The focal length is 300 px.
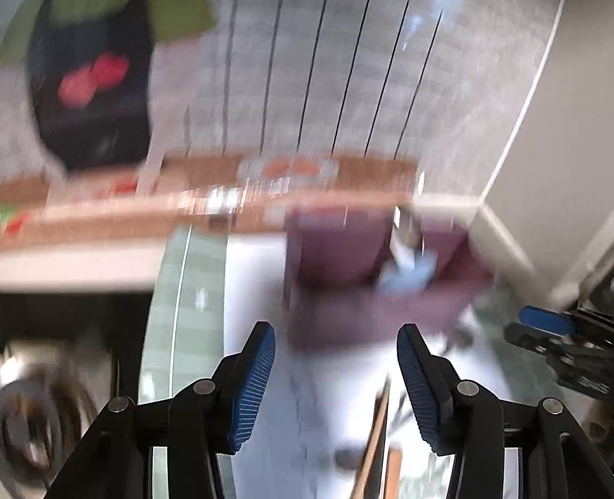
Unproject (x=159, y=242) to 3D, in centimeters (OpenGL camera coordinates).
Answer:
(-19.0, 0.9, -35.5)

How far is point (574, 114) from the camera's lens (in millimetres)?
234

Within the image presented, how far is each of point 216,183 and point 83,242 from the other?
0.209m

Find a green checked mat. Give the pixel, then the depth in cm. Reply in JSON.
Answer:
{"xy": [176, 311], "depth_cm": 28.1}

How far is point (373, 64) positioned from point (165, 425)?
32.5 cm

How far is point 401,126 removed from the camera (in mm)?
321

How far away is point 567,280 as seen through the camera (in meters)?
0.292

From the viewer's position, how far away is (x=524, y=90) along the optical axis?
0.952 feet

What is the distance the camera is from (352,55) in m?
0.252

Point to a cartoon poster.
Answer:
[98, 79]

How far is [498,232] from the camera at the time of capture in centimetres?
38.9

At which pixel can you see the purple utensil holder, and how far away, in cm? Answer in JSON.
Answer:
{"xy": [358, 296], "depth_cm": 21.2}

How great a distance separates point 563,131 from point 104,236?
1.991 feet

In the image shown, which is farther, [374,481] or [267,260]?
[267,260]

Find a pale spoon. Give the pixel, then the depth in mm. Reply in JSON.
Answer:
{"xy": [407, 266], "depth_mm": 201}

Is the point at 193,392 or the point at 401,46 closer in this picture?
the point at 193,392

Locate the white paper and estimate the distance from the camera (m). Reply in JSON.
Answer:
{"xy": [284, 409], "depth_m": 0.242}

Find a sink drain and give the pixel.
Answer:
(34, 414)

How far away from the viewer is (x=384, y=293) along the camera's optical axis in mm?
216

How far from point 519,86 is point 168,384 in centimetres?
53.1

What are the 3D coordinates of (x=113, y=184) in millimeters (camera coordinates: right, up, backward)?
(-232, 76, -299)

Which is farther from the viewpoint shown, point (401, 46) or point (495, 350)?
point (495, 350)

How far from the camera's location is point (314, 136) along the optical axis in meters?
0.315
